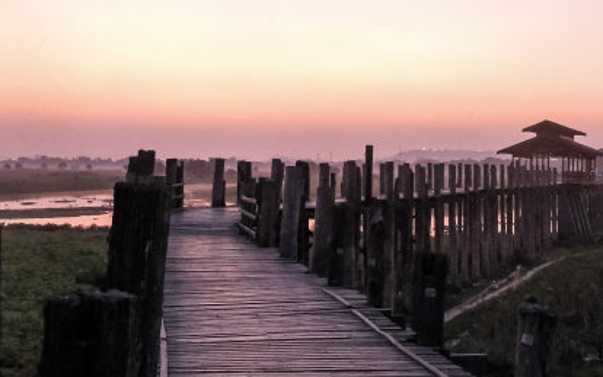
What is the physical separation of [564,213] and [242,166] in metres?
18.9

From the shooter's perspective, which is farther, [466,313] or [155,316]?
[466,313]

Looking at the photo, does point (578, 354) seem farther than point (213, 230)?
No

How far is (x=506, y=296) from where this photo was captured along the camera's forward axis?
1788 centimetres

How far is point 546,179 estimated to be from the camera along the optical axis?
3287 cm

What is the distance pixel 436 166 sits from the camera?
2131cm

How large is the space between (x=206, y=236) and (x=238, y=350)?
9.68 meters

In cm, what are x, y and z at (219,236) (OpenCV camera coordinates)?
(-179, 105, 1695)

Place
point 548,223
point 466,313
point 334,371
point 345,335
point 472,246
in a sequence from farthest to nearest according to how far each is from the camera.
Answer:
point 548,223 > point 472,246 > point 466,313 > point 345,335 > point 334,371

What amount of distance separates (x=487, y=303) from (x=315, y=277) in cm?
700

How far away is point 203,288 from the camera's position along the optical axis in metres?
10.6

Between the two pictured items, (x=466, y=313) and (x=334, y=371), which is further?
(x=466, y=313)

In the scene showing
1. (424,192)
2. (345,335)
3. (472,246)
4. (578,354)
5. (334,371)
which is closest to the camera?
(334,371)

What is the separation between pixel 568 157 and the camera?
127 feet

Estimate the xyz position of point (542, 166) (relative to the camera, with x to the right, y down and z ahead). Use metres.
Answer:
(12.20, -1.12, 38.53)

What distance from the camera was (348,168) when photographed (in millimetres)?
16030

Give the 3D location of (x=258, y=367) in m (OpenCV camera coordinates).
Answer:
(-0.38, 1.58, 6.79)

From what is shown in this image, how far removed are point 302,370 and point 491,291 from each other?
1438 cm

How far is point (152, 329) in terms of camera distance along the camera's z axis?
5.85m

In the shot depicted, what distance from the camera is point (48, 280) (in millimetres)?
17850

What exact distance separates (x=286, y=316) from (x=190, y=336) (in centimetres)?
140

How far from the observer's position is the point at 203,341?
25.3 feet

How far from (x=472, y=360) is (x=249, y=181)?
11473 millimetres
